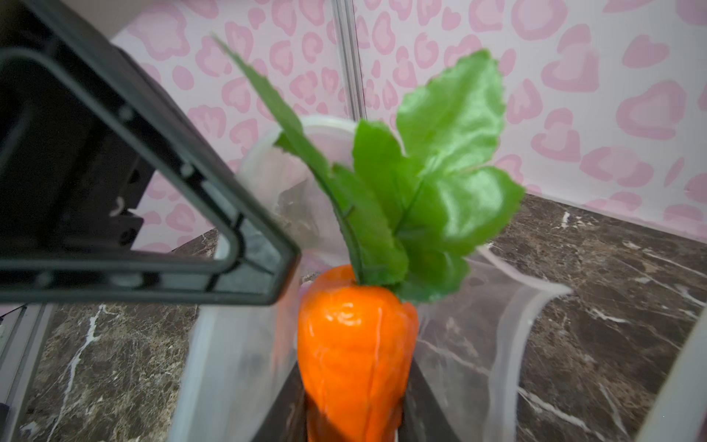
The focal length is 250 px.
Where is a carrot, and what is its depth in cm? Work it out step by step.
Location: (357, 327)
Opposite edges: (297, 353), (412, 353)
Span in pixels = 412 - 297 = 115 px
True span: about 3.2 cm
Depth = focal length * true span / span in pixels = 250 * 3.2 / 115 = 7.0 cm
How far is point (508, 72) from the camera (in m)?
0.403
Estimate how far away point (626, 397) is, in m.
0.202
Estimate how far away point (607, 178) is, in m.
0.367
